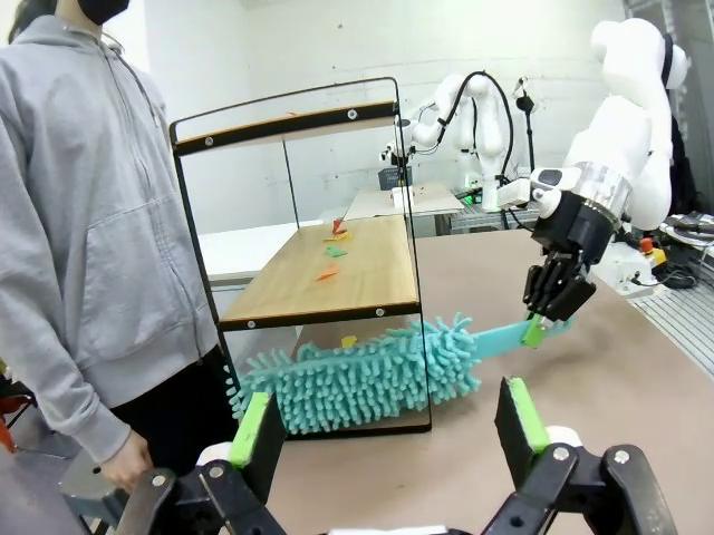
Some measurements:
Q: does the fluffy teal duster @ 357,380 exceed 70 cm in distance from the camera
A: no
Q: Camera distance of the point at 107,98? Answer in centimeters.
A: 45.3 cm
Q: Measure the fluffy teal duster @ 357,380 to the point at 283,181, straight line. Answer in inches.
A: 135.9 in
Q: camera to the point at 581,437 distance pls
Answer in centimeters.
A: 36.1 cm
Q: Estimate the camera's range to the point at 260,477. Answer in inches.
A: 4.3 in
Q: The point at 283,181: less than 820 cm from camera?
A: yes
